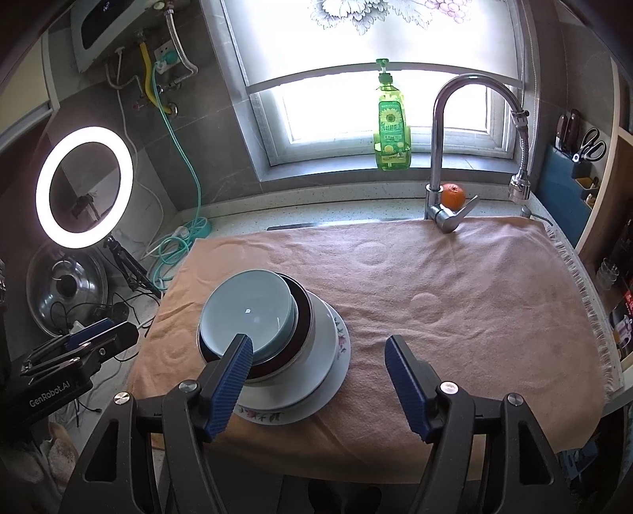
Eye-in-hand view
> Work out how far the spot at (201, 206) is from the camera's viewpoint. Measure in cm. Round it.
Its depth is about 72 cm.
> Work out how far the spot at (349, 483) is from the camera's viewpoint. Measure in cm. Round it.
Its depth is about 25 cm.
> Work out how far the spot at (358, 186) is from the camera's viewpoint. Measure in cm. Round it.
Its depth is about 61 cm.
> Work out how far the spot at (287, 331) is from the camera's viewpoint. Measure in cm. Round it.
Its depth is about 23 cm.
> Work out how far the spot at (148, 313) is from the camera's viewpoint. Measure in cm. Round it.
Its depth is about 50 cm.
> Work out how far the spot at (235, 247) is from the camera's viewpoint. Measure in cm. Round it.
Its depth is about 54 cm.
